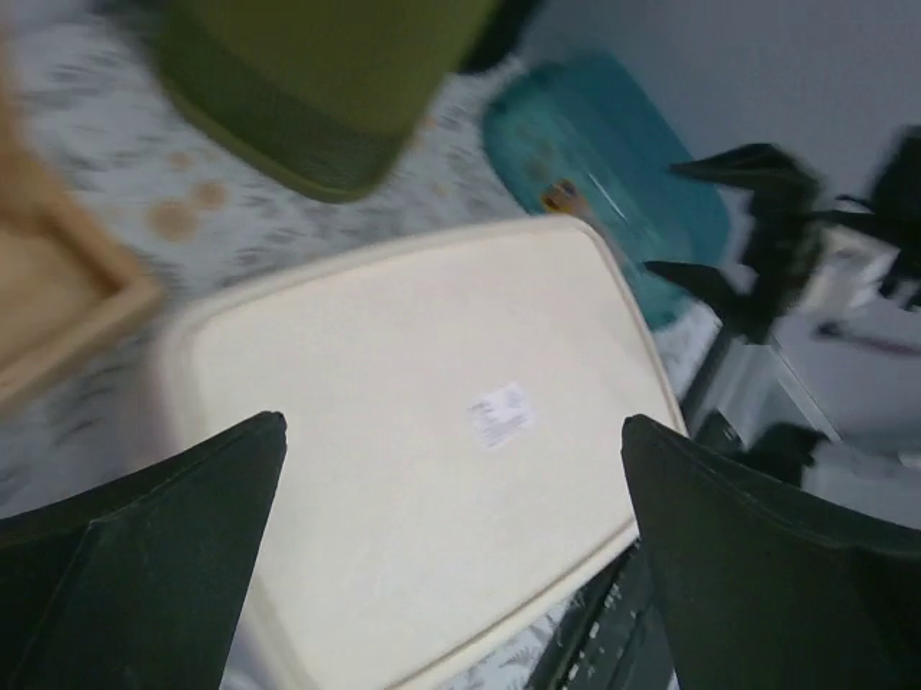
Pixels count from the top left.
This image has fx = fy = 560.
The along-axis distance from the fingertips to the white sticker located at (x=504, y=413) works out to 0.115 metres.
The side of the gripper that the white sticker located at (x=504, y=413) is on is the right.
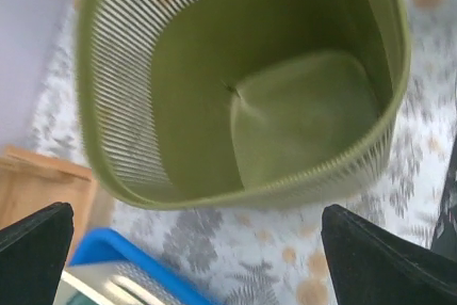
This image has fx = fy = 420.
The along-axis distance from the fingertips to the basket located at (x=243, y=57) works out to 0.379 metres.
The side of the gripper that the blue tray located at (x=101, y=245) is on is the left.
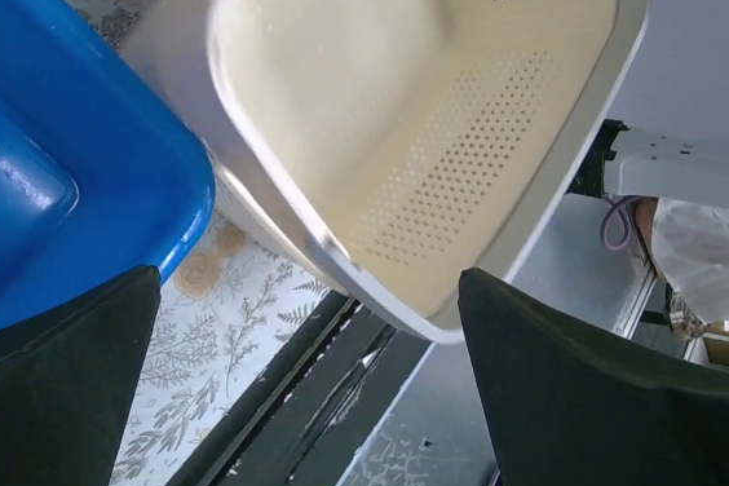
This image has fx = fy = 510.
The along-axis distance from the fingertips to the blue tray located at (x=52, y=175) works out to 0.161 metres.
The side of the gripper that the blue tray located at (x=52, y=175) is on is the left.
